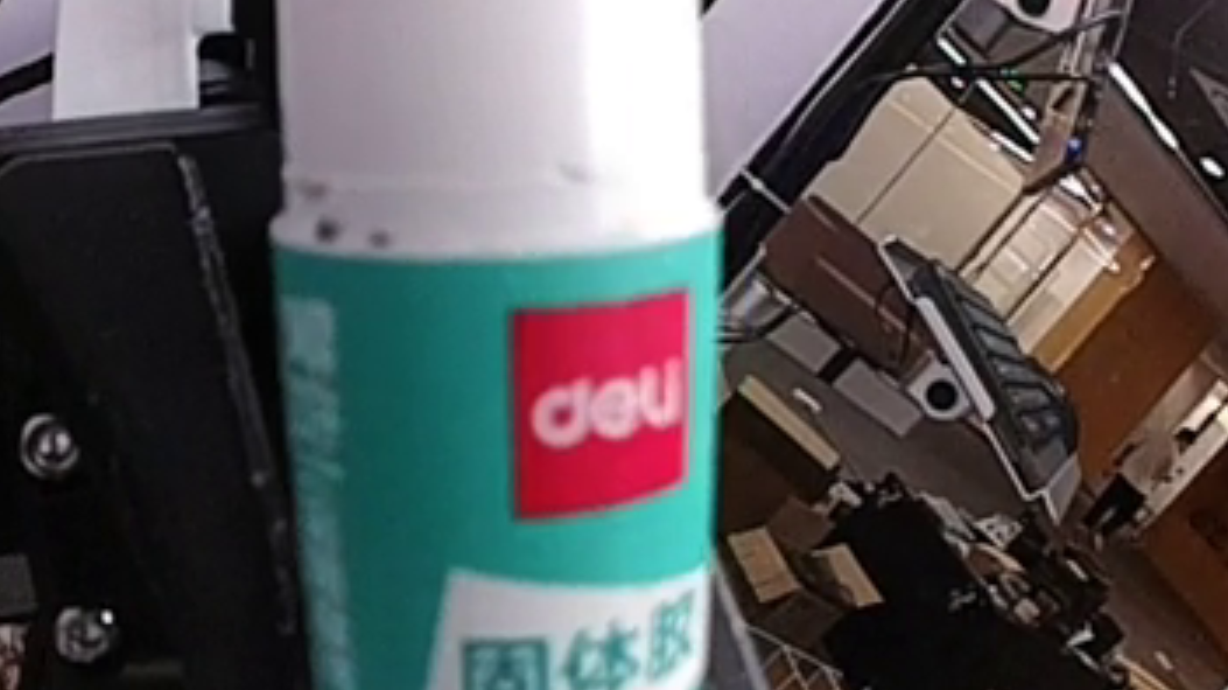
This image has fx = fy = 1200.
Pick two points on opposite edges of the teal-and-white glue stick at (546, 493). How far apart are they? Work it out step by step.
Real size: about 2.2 cm
Edges: (295, 493), (711, 493)
Apparent size = 711 - 295 = 416 px
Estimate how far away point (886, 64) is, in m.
0.72
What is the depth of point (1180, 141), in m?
4.79
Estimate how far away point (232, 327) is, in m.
0.09
